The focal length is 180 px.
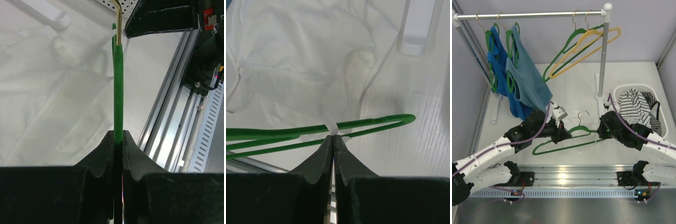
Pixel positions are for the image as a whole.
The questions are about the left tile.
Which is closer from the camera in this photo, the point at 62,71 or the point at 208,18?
the point at 208,18

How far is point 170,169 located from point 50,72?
284 mm

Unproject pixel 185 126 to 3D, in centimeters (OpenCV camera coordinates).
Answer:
(15.6, 3.0, 38.1)

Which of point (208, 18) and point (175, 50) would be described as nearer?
point (208, 18)

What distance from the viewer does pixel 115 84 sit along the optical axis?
0.115m

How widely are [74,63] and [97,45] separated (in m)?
0.065

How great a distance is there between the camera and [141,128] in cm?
34.7

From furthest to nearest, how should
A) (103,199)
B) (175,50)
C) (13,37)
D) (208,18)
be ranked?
(175,50)
(13,37)
(208,18)
(103,199)

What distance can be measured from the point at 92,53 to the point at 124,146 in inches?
11.06

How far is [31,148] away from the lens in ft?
0.913

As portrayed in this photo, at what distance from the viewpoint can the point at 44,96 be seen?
11.90 inches

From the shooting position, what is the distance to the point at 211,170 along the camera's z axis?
0.374 metres

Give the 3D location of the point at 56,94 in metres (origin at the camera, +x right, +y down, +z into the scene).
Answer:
(-0.093, -0.029, 0.309)

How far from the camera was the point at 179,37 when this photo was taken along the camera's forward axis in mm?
440

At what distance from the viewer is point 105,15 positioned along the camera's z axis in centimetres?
38.2

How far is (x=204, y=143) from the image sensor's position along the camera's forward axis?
1.259ft

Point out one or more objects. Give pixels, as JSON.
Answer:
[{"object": "hanger", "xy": [118, 88]}]

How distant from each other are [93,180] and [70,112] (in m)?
0.277
